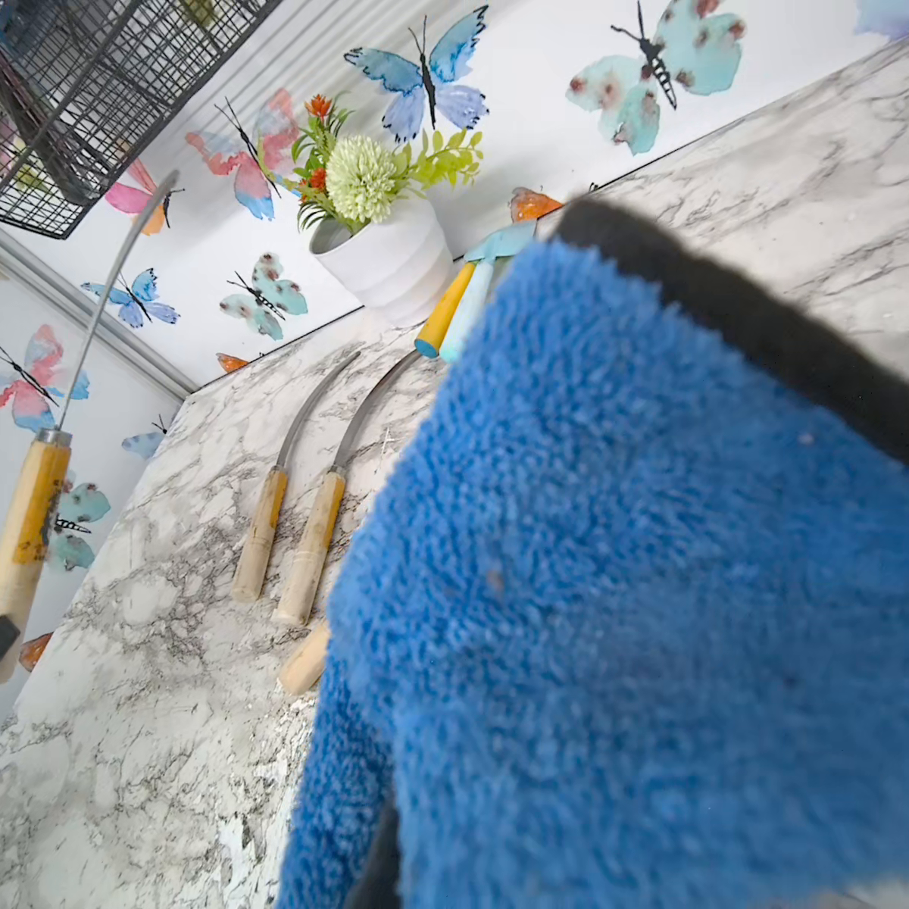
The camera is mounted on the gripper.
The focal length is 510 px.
The white flower pot is roughly 113 mm across.
